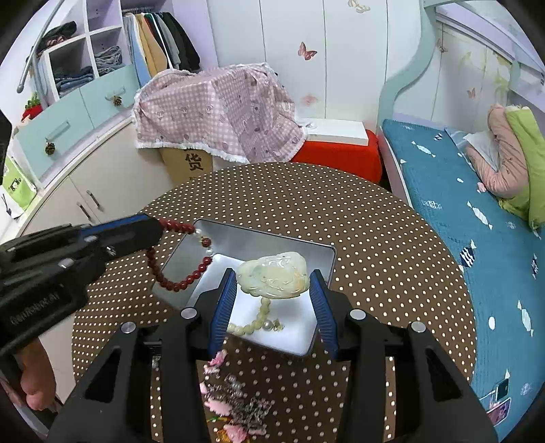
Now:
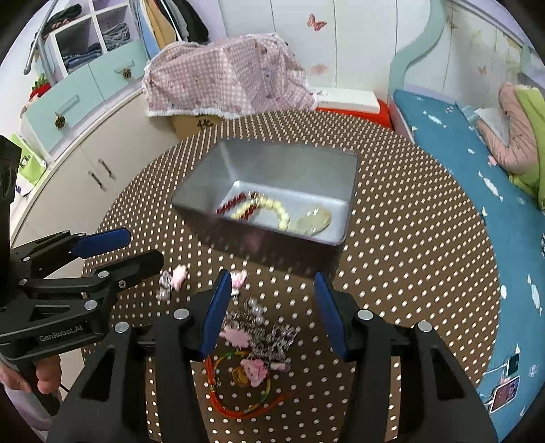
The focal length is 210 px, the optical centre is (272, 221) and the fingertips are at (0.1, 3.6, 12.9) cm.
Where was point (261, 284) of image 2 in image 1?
[240, 363]
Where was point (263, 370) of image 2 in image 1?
[243, 434]
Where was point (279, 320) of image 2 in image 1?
[256, 394]
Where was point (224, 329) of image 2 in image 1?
[208, 400]
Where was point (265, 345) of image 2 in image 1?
[244, 414]
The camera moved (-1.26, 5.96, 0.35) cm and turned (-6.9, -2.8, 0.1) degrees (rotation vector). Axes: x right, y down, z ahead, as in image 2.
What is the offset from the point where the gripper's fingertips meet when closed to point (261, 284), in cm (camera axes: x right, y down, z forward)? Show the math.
Same point in image 1: (240, 363)
Lens distortion: too large to triangulate
Estimated depth ≈ 18.1 cm
Right of the camera ≈ -1.0 cm
Down from the camera ≈ 5.6 cm
From the fingertips = (right, down, depth) - fingertips = (-1.0, 5.6, 18.1) - (0.1, 3.6, 12.9) = (-1.1, 2.0, 5.2) cm
Between the fingers? no
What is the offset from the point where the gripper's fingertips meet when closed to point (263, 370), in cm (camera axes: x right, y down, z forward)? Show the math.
Same point in image 1: (243, 434)
Lens distortion: too large to triangulate
Estimated depth ≈ 12.6 cm
Right of the camera ≈ -0.7 cm
Down from the camera ≈ 11.0 cm
From the fingertips = (right, down, depth) - fingertips = (-0.7, 11.0, 12.6) - (0.1, 3.6, 12.9) = (-0.8, 7.4, -0.3) cm
Between the fingers? no
